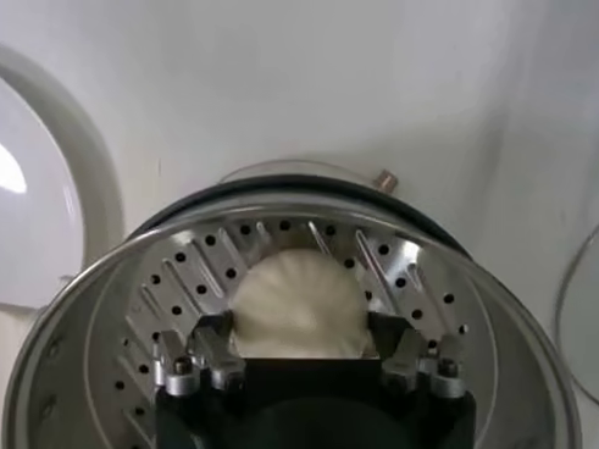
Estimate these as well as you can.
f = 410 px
camera to pixel (320, 201) distance pls
Answer in a sentence.
Answer: I'd estimate 17.8 cm.
Need depth of pixel (39, 403) from the camera. Tell me briefly.
Answer: Close to 21.9 cm.
Estimate depth: pixel (498, 403). Tell me briefly.
Answer: Roughly 26.6 cm from the viewpoint.
Quick check: how far is pixel (498, 403) from pixel (320, 201)? Tell me briefly.
Answer: Roughly 19.6 cm.
Where along the depth axis is pixel (454, 51), counting from the camera? Answer in a sentence.
Answer: The depth is 35.9 cm.
